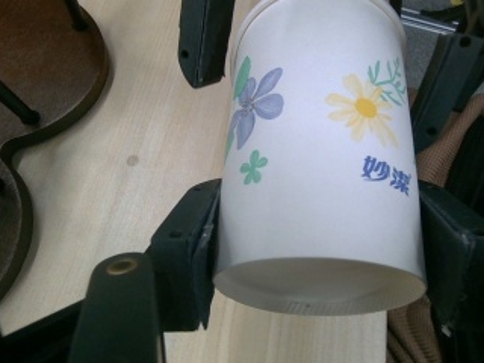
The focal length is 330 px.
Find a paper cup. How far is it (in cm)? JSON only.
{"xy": [322, 254], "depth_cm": 6.3}
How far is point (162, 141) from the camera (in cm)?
18.7
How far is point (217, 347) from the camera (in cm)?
15.6
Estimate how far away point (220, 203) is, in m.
0.084
